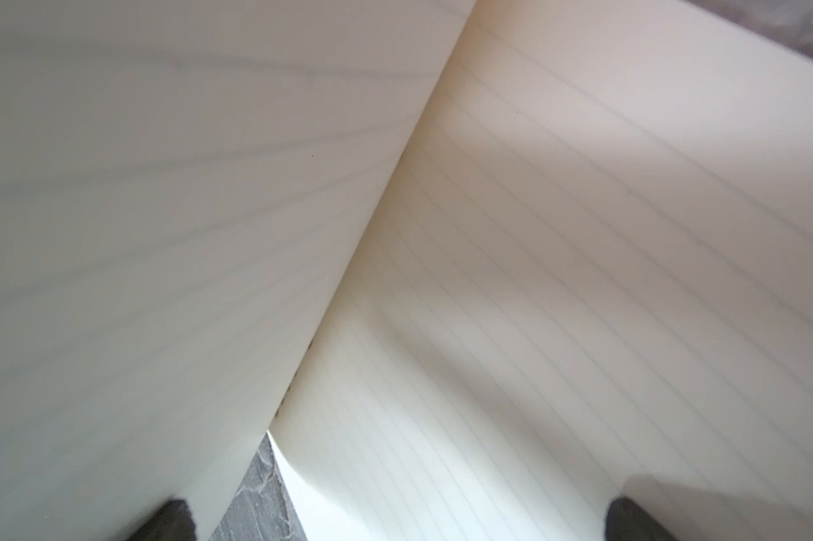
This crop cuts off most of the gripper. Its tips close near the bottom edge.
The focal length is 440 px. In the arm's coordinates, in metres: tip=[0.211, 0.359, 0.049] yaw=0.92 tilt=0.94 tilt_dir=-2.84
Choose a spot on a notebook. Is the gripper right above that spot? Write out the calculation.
Notebook: pixel (804, 246)
Where the gripper would land: (507, 478)
Error right in the image: about 0.060 m
Error up in the image: about 0.056 m
Image right, in the arm's axes = (cos(yaw), sin(yaw)) = (cos(0.92), sin(0.92)) = (0.606, 0.796)
Image up, in the arm's axes = (-sin(yaw), cos(yaw)) = (-0.796, 0.606)
Move = error right * image right + error up * image up = 0.060 * (0.606, 0.796) + 0.056 * (-0.796, 0.606) = (-0.008, 0.082) m
Target = tip + move = (0.211, 0.359) + (-0.008, 0.082) = (0.203, 0.441) m
Length of the move = sqrt((-0.008)^2 + 0.082^2) = 0.082 m
Lined up (within 0.02 m)? 0.082 >= 0.02, so no
